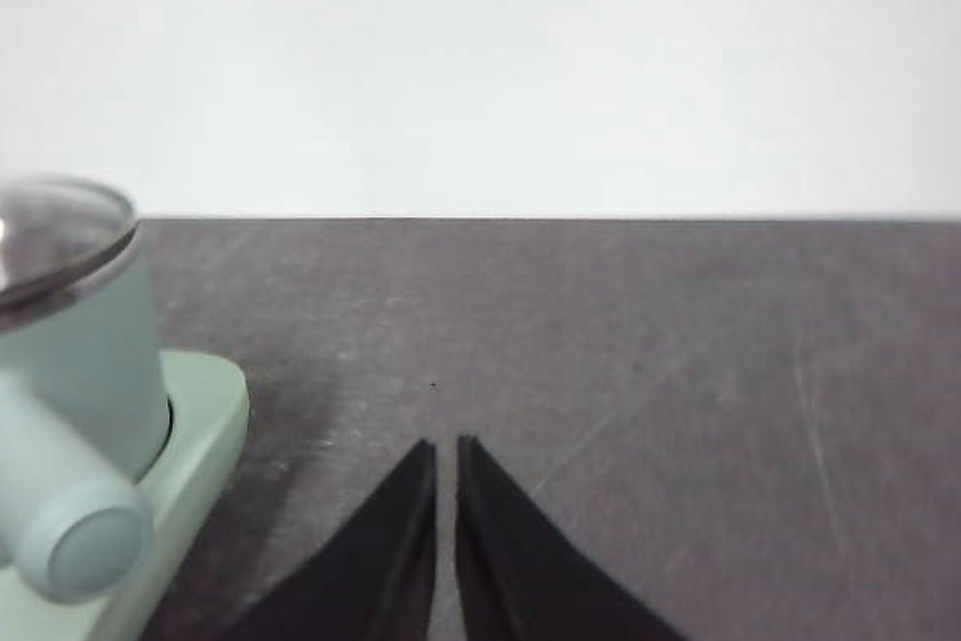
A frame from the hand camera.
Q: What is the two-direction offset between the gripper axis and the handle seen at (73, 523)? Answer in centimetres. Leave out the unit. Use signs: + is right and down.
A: [-8.8, 4.4]
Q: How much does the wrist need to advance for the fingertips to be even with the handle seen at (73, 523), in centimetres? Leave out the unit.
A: 4.1
